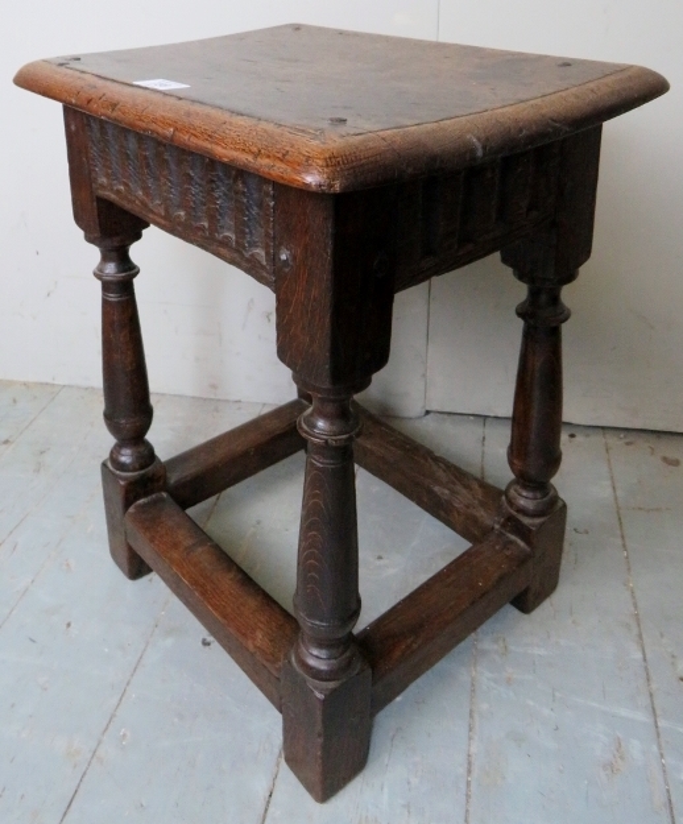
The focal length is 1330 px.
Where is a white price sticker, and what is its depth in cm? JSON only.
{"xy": [161, 85], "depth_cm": 100.7}
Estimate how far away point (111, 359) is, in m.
1.243
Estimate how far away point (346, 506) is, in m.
1.001
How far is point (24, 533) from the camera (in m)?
1.396
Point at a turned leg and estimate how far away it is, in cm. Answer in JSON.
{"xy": [326, 612], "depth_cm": 103.0}
